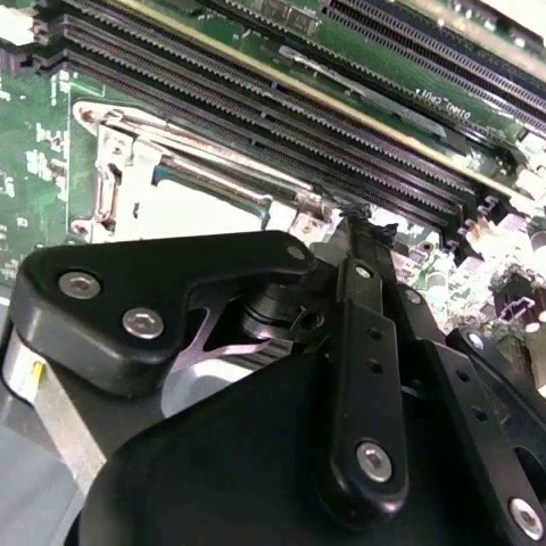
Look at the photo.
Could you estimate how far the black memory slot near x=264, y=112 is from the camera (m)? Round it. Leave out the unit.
0.14
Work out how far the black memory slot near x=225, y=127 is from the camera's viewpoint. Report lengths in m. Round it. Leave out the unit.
0.14
